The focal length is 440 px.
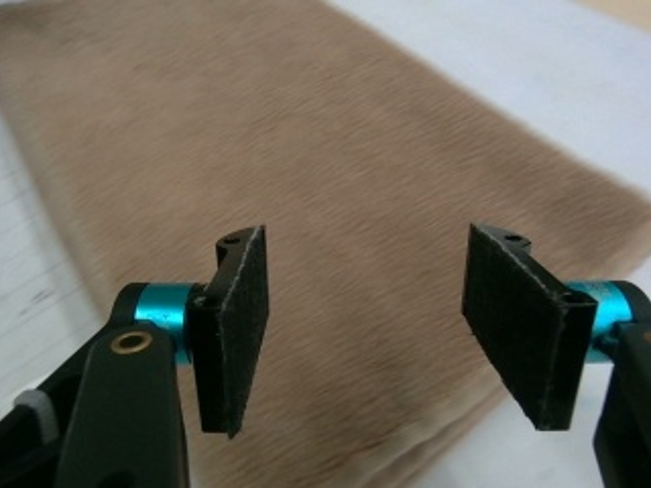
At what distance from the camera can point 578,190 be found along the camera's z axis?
167 mm

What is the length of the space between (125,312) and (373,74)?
18.5 centimetres

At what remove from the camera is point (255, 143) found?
0.204 m

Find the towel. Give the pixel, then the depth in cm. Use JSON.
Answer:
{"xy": [298, 153], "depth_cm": 19.9}

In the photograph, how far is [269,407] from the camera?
0.140m

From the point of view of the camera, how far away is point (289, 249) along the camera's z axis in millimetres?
172

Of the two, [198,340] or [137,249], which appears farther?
[137,249]

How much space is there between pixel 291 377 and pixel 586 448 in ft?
0.326

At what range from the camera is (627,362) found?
64 mm

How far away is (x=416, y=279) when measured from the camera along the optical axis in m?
0.162

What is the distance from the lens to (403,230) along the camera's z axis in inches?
6.79

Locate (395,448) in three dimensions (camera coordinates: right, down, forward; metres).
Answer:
(0.021, 0.062, 0.134)

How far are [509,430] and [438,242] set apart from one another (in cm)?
6.9

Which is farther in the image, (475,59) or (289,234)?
(475,59)

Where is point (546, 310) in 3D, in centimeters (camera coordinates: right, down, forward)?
(3.7, 1.1, 7.4)

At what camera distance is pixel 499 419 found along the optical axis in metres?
0.152

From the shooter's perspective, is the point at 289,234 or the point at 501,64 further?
the point at 501,64
